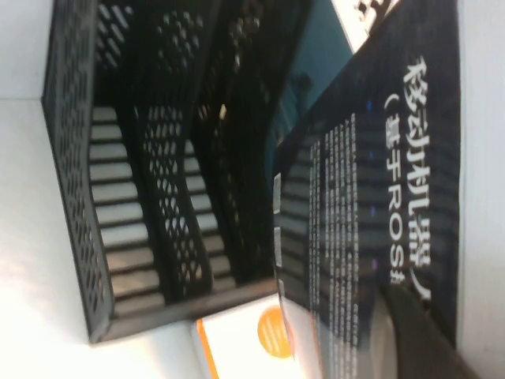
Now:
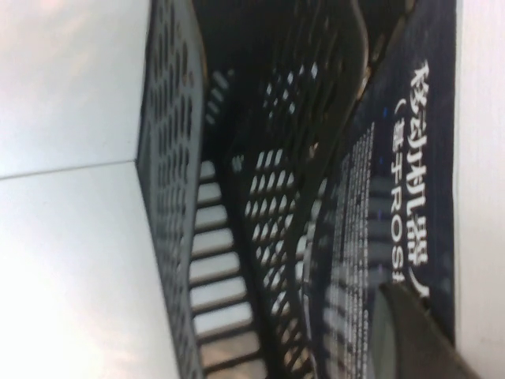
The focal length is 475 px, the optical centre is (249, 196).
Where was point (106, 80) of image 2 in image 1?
[21, 14]
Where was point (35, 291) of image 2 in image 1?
out of view
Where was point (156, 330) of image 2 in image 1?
[51, 261]
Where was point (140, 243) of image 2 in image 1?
[40, 186]
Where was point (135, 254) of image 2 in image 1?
[34, 195]
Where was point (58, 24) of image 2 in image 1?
out of view
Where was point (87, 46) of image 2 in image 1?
out of view
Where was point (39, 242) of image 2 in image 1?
out of view
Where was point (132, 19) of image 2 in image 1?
out of view
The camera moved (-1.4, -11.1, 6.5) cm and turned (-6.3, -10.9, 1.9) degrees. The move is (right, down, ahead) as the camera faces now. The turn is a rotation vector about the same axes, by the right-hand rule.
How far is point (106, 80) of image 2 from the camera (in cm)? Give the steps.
Match in image 1: (21, 14)
Lens distortion: small
Corrected for the turn = (21, 14) rotated by (6.3, 10.9, -1.9) degrees = (110, -27)
Shift in y = -27 − 80 = -107 px
Pixels from centre = -27 − 196 = -223 px
Depth = (focal length × move down − pixels from centre × move ahead) / shift = (475 × (-11.1) − (-223) × 6.5) / (-107) = (-5272.5 − (-1449.5)) / (-107) = -3823 / (-107) = 35.7 cm
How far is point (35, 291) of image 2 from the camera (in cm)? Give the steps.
Match in image 1: out of view, so can't triangulate
Depth by eye ≈ 43.6 cm
